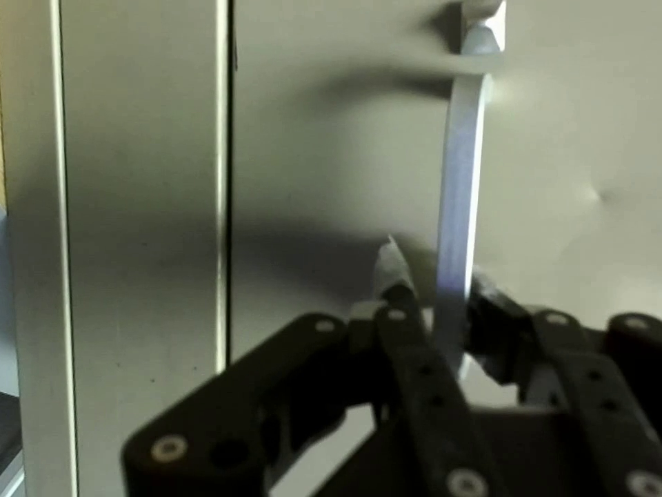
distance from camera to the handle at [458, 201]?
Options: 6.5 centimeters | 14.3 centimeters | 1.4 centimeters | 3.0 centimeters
14.3 centimeters
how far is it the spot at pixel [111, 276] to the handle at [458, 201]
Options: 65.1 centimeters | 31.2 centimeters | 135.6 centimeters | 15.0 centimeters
15.0 centimeters
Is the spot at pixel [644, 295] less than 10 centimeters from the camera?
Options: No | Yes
No
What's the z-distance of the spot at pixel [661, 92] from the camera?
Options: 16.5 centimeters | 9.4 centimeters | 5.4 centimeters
16.5 centimeters
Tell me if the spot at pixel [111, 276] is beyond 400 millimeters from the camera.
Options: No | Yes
No
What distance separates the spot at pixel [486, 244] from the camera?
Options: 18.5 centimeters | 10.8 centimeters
18.5 centimeters
